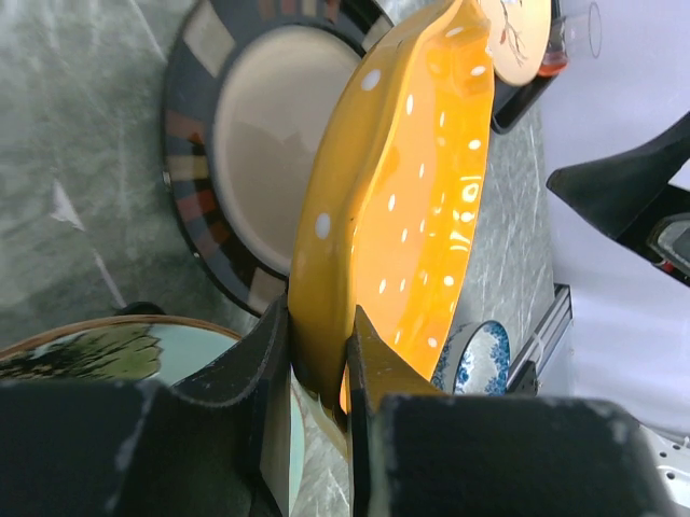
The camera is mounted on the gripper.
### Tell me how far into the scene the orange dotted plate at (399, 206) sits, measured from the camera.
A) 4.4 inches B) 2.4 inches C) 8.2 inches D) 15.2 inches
C) 8.2 inches

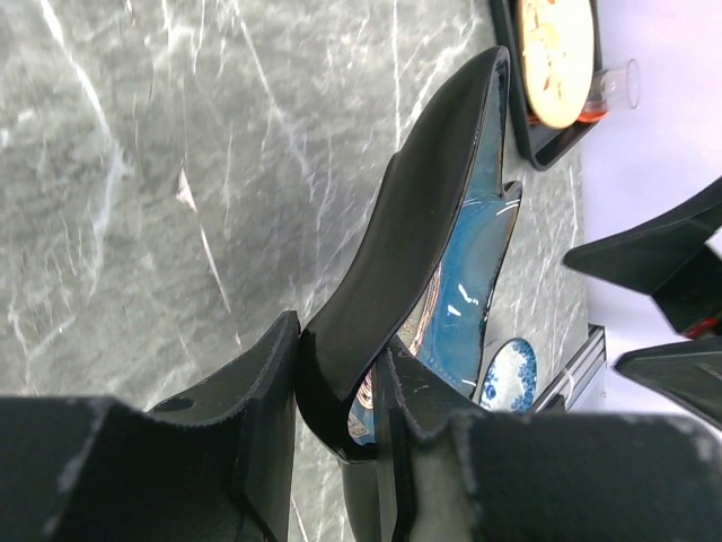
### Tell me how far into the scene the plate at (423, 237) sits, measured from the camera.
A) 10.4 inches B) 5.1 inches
B) 5.1 inches

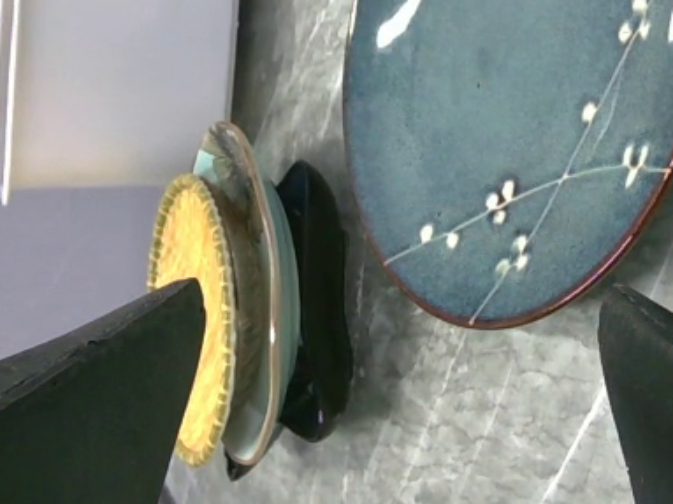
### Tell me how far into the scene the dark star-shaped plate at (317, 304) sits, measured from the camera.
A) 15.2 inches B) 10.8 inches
A) 15.2 inches

